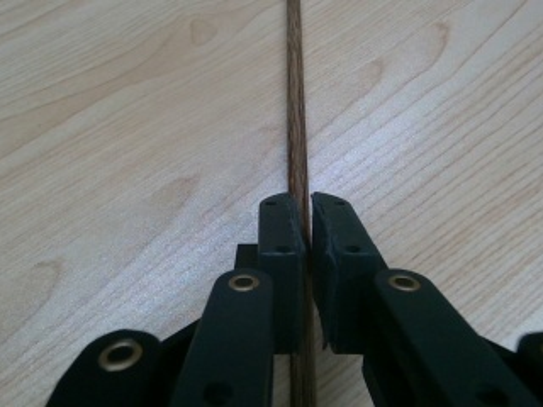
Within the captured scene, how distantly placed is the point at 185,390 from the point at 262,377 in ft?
0.034

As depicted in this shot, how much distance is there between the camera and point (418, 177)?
0.121m

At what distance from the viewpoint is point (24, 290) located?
0.111m

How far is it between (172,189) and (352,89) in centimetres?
7.5

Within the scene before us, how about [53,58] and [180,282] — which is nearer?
[180,282]

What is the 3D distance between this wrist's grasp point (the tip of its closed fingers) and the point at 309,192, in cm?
1.2

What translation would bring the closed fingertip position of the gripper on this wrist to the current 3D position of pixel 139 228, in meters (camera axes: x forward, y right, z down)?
(0.004, -0.050, 0.000)

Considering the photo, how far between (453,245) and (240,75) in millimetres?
96

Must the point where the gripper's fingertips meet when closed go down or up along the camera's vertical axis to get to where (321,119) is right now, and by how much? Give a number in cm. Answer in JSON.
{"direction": "up", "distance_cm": 3.8}

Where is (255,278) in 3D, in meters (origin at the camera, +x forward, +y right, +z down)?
(0.073, -0.003, 0.015)

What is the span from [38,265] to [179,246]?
4.5 centimetres

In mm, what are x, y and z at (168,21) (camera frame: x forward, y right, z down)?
(155, -44, -78)

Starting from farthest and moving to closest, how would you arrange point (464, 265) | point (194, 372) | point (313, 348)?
1. point (464, 265)
2. point (313, 348)
3. point (194, 372)

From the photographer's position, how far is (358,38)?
14.7 cm

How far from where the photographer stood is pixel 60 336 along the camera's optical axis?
0.344ft

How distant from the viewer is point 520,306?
0.341ft

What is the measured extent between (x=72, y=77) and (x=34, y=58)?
0.021 meters

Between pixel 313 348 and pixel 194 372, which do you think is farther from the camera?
pixel 313 348

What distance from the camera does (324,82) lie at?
13.9cm

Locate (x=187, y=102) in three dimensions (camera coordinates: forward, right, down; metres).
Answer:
(0.137, -0.031, -0.038)

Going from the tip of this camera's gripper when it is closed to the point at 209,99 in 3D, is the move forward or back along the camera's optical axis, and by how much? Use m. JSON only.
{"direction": "forward", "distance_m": 0.024}

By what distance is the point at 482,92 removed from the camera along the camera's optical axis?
13.4 cm

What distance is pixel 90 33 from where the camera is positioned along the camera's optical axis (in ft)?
0.506

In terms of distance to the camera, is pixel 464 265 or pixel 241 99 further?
pixel 241 99

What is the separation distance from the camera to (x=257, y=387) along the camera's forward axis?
4.9 centimetres

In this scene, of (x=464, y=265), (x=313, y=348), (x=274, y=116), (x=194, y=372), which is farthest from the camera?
(x=274, y=116)

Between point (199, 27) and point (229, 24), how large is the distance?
0.042 feet
